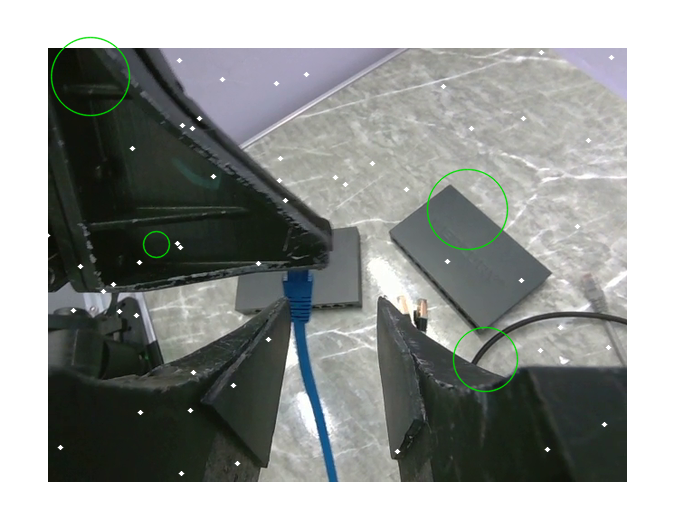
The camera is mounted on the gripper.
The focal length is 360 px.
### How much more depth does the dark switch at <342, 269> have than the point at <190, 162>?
around 31.8cm

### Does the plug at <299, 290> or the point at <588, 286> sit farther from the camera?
the point at <588, 286>

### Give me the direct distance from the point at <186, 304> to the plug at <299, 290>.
around 39.7cm

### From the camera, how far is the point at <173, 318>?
around 49.1cm

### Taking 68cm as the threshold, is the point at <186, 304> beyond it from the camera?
no

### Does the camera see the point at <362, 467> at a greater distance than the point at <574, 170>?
no

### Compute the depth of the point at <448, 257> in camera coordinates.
around 41.2cm

